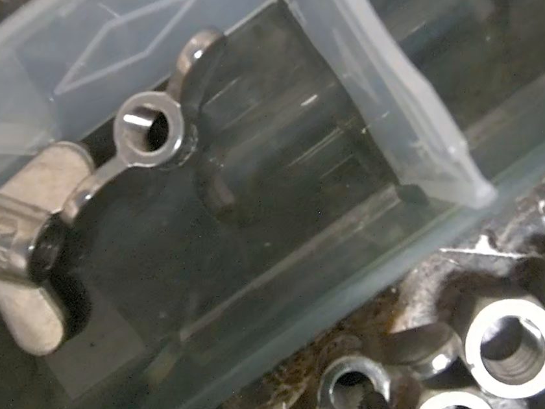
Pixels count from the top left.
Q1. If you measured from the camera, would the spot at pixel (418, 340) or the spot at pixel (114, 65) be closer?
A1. the spot at pixel (114, 65)

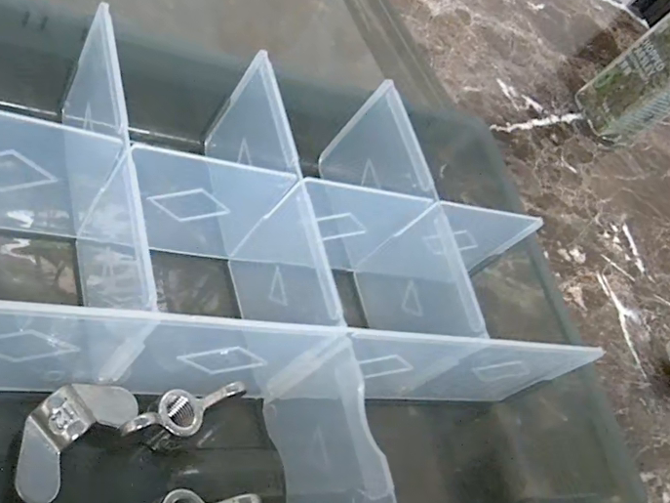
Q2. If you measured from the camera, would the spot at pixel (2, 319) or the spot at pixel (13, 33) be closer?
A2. the spot at pixel (2, 319)

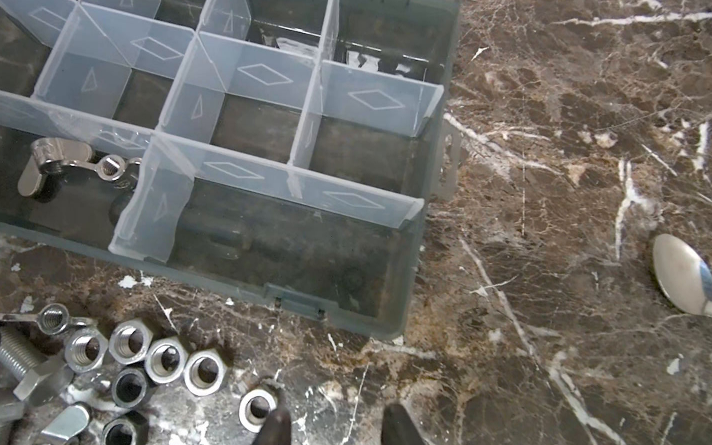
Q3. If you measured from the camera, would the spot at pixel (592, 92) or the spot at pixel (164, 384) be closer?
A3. the spot at pixel (164, 384)

